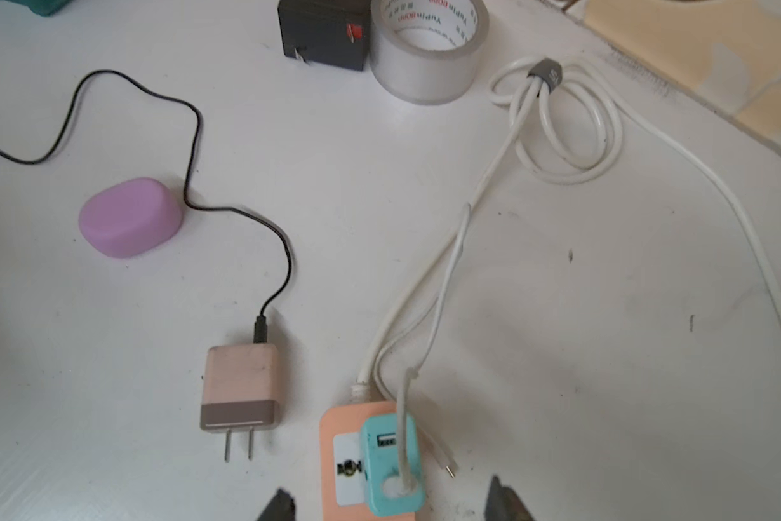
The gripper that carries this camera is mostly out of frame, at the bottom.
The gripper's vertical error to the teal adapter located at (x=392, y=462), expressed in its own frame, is 0.10 meters down.
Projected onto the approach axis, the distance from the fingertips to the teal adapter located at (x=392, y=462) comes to 0.10 meters.
